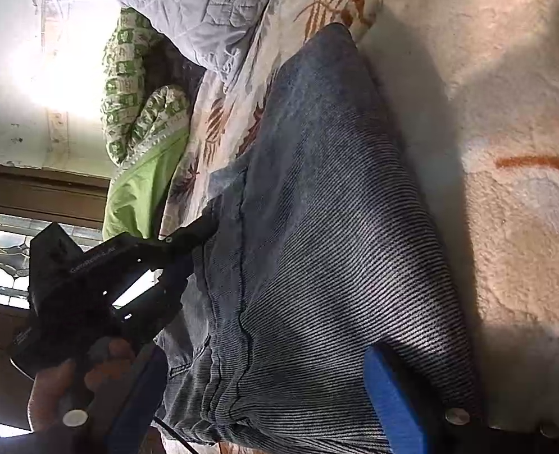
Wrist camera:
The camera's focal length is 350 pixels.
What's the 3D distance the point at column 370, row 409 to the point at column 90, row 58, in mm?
I'd say 1190 millimetres.
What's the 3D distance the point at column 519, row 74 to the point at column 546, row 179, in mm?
I'd say 34 millimetres.
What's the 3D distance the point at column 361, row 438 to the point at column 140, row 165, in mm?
I'd say 704 millimetres.
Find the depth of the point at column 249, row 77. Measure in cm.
It's roughly 43.1 centimetres from the lens.
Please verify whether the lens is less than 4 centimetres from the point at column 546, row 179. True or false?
false
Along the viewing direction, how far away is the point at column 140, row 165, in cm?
The camera is 68.9 centimetres from the point at column 140, row 165.
